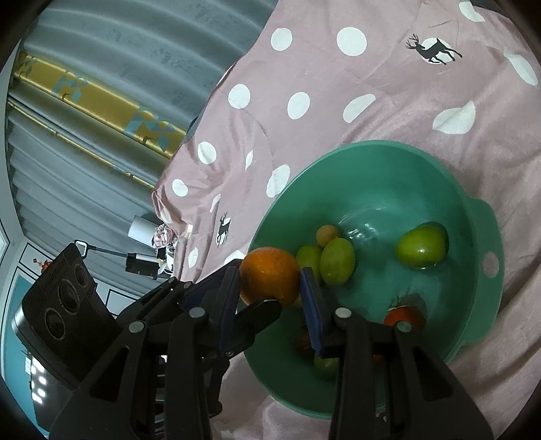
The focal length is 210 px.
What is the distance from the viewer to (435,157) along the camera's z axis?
0.152m

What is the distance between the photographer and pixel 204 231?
616 millimetres

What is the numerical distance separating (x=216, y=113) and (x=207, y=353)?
1.977ft

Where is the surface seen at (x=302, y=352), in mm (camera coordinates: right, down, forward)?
(28, 122, 165)

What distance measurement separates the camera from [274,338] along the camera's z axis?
7.05 inches

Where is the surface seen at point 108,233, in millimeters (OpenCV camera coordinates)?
(-1424, 110, 1389)

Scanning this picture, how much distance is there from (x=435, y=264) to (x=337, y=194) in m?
0.118

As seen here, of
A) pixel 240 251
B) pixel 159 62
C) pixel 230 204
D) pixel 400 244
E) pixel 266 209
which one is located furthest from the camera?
pixel 159 62

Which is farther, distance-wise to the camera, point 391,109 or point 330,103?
point 330,103

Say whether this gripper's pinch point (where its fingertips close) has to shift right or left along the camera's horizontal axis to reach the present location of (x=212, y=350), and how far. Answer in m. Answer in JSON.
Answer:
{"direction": "left", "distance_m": 0.024}

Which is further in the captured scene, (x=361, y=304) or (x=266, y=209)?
(x=266, y=209)

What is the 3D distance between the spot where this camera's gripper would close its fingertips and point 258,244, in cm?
9.5

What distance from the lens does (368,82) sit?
28.0cm

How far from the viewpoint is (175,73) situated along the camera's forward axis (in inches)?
27.92

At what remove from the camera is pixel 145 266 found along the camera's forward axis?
1364mm

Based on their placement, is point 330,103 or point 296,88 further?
point 296,88

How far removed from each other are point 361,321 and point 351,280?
4.92 inches

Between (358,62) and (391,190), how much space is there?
32.9cm

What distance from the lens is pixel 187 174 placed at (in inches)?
25.84

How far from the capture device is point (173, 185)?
70.0cm

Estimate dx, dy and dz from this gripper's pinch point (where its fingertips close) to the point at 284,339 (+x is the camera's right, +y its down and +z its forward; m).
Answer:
(0.012, 0.082, 0.054)

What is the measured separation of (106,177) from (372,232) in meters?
1.487

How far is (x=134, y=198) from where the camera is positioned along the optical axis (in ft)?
3.850

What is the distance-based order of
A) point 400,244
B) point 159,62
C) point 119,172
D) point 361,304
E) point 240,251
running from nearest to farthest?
point 400,244 < point 361,304 < point 240,251 < point 159,62 < point 119,172

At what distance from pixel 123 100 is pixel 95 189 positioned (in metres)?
0.695

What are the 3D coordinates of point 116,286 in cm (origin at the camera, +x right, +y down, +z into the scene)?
(-197.2, 83.6, 200.0)

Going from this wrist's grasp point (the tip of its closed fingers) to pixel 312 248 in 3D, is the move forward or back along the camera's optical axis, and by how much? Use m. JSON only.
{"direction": "forward", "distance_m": 0.087}
